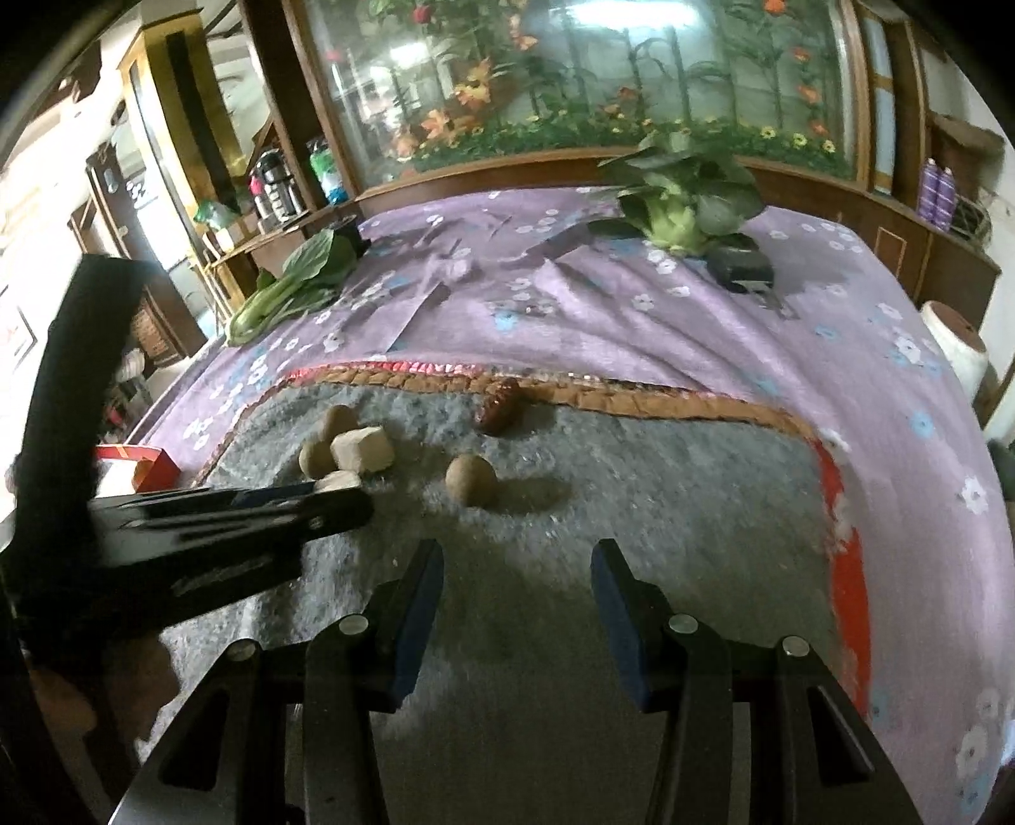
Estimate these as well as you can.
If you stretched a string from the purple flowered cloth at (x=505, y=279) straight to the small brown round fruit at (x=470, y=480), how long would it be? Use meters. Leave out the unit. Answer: 0.232
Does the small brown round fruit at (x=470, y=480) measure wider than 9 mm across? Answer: yep
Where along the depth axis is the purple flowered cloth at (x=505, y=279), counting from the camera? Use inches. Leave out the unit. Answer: 12.8
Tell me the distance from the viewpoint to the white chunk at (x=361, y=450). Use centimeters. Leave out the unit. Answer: 18.3
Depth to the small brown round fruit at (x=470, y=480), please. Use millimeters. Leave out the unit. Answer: 164
